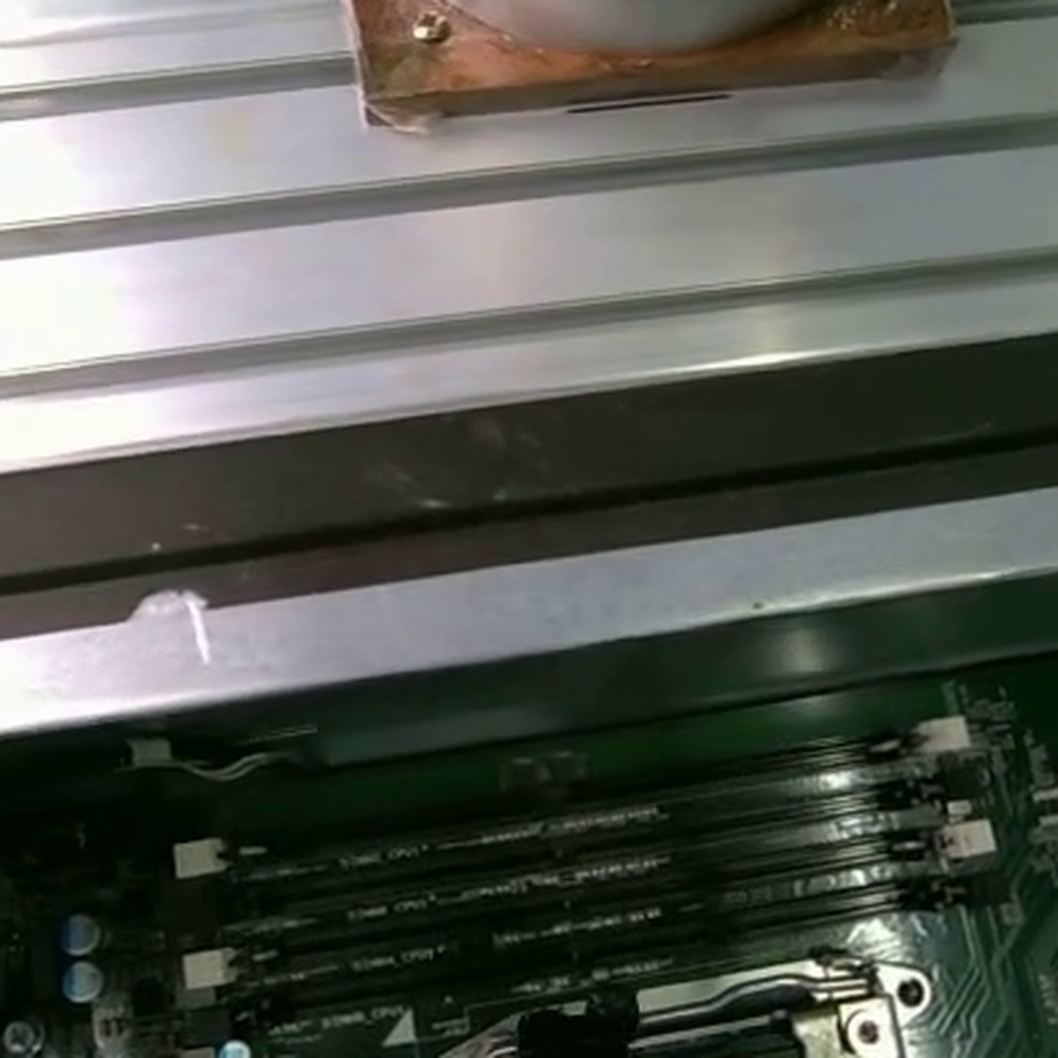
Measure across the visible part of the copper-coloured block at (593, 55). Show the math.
Physical span: about 15.7 cm
Edges: (358, 55), (943, 55)
Span in the image = 943 - 358 = 585 px
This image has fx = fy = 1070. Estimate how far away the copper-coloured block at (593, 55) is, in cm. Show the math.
Distance = focal length * physical span / span in the image = 1070 * 15.7 / 585 = 28.7 cm
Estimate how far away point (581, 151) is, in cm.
27.9
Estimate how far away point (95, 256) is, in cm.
26.2
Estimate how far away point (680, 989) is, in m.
0.214
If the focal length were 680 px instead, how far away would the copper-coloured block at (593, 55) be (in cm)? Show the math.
Distance = focal length * physical span / span in the image = 680 * 15.7 / 585 = 18.2 cm
